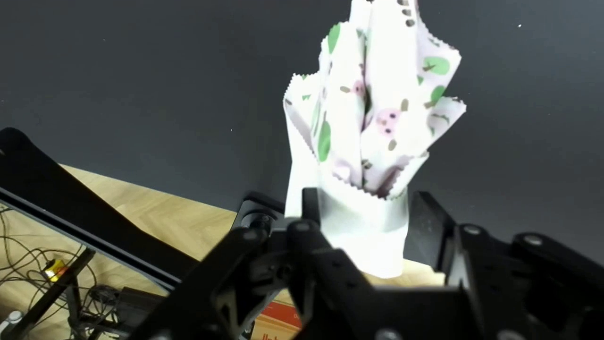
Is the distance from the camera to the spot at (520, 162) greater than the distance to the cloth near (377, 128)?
Yes.
